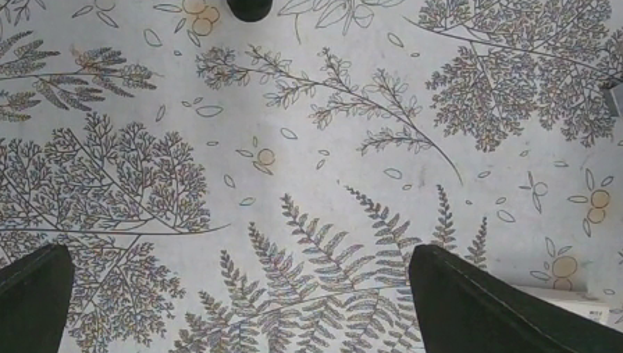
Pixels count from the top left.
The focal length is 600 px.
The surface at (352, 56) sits 26.6 cm from the camera.
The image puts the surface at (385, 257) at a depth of 28.3 cm.
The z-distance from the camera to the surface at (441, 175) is 28.3 cm.
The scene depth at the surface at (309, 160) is 26.9 cm.
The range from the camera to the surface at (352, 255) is 28.0 cm.
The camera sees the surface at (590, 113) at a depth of 29.3 cm.
